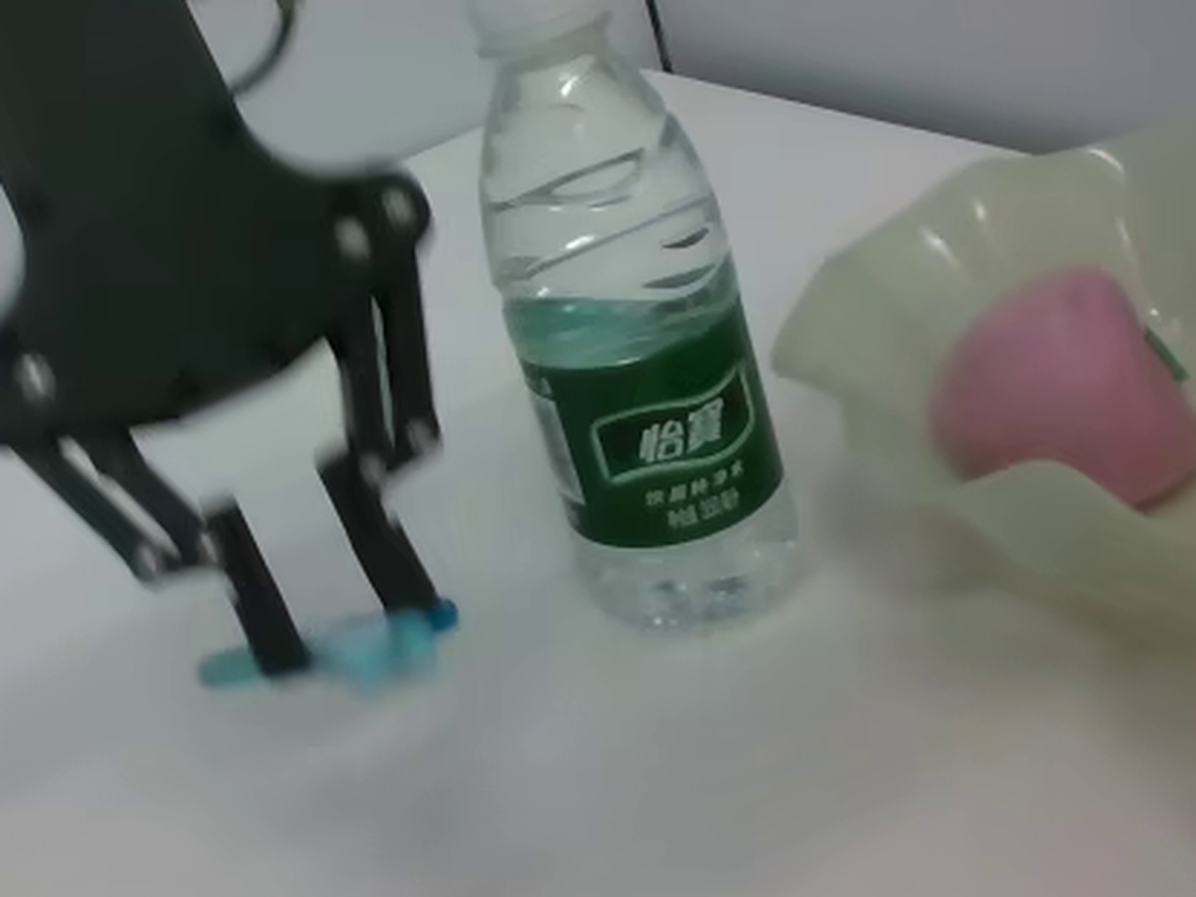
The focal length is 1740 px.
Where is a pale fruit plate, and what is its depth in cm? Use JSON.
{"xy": [883, 336], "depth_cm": 48.9}
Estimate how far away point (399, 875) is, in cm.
41.1
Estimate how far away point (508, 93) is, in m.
0.423
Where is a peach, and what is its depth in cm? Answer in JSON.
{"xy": [1061, 385], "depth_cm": 43.5}
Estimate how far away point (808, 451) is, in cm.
52.8
